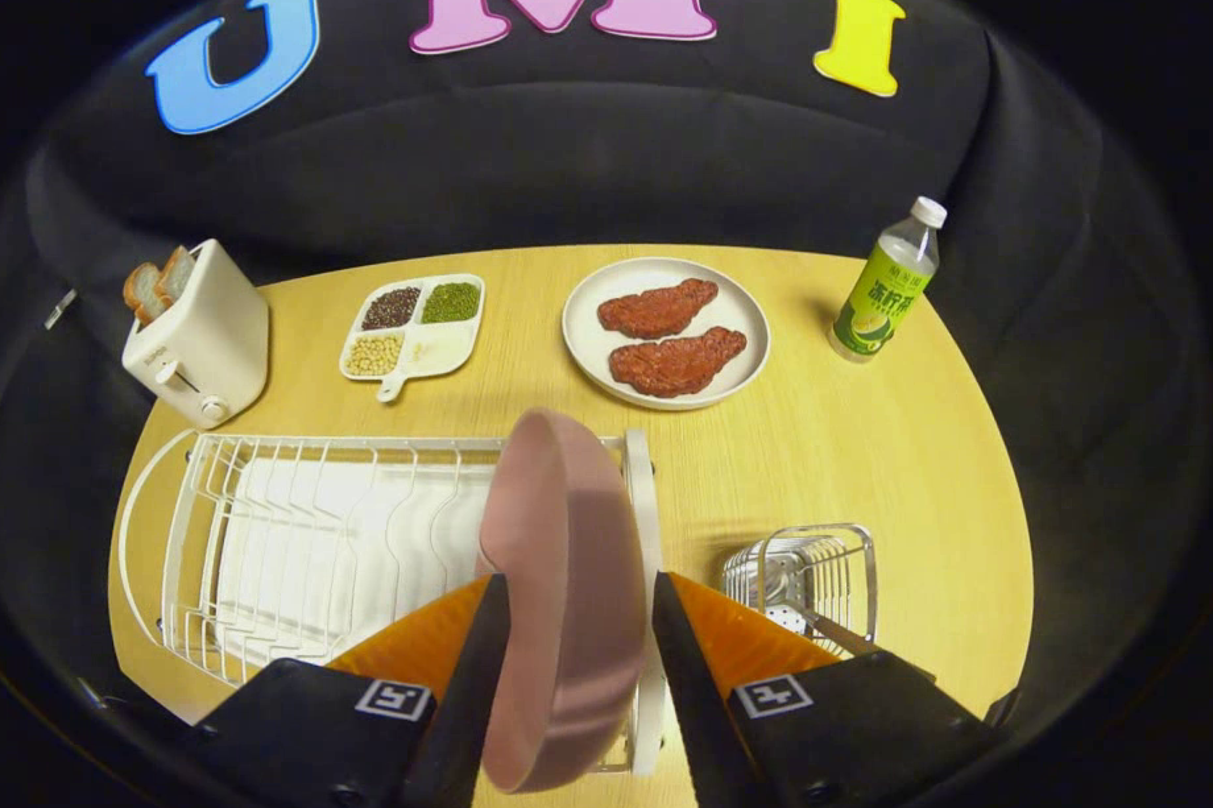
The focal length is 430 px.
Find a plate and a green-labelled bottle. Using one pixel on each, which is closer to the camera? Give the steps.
Plate: pixel (632, 276), depth ≈ 43.4 cm
Green-labelled bottle: pixel (901, 265), depth ≈ 27.5 cm
Depths: 27.5 < 43.4
Closer: green-labelled bottle
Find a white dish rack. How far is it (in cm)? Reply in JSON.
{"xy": [327, 522], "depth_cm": 30.3}
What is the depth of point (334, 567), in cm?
28.2
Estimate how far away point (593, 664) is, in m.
0.095
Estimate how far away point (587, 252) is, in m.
0.485
